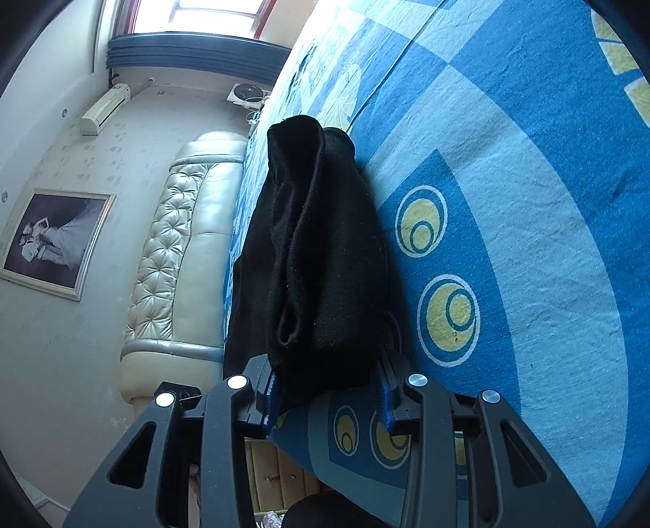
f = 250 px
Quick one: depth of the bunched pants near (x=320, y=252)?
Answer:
The bunched pants near (x=320, y=252) appears at a camera distance of 9.7 cm.
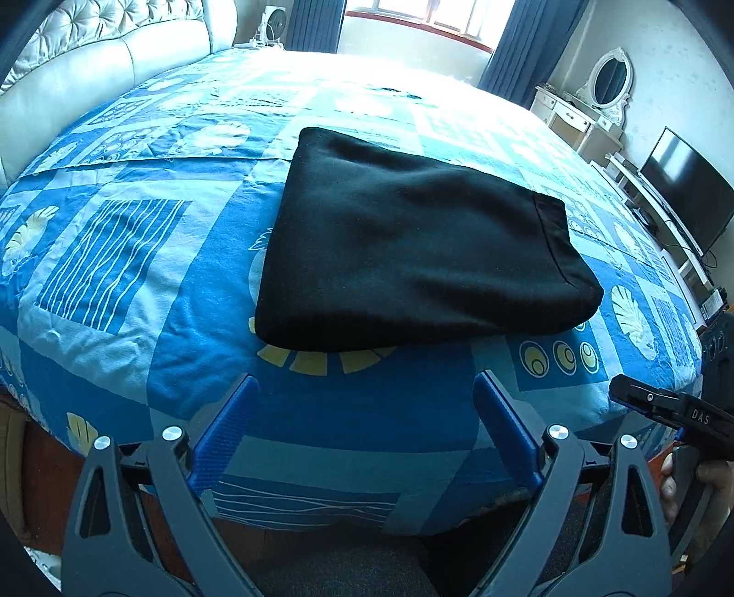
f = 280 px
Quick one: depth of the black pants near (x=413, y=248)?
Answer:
The black pants near (x=413, y=248) appears at a camera distance of 18.6 cm.
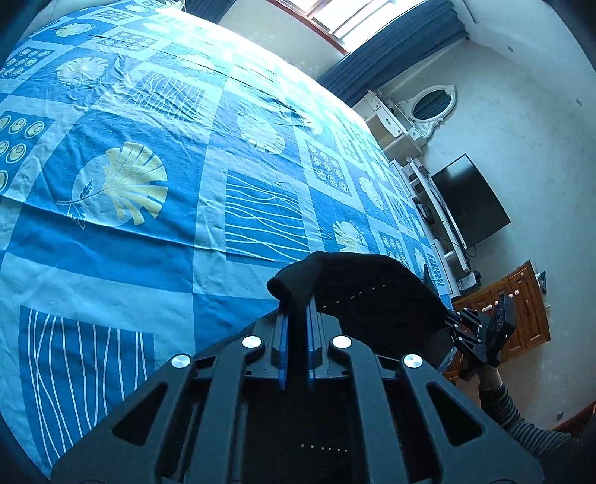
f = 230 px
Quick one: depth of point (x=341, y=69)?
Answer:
Point (x=341, y=69) appears at a camera distance of 230.8 cm.
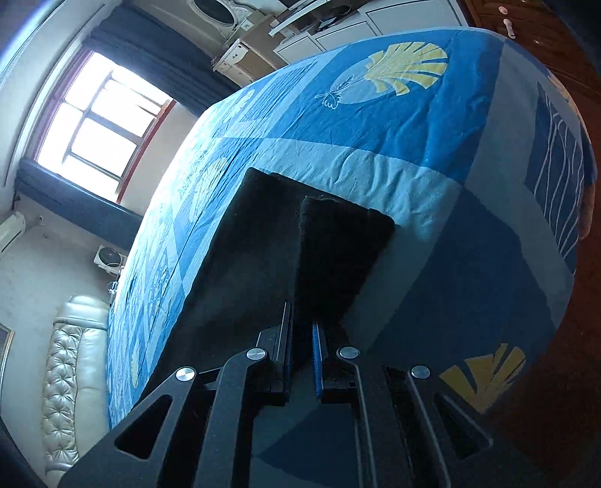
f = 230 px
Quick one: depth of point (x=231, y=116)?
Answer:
Point (x=231, y=116) appears at a camera distance of 50.3 cm.
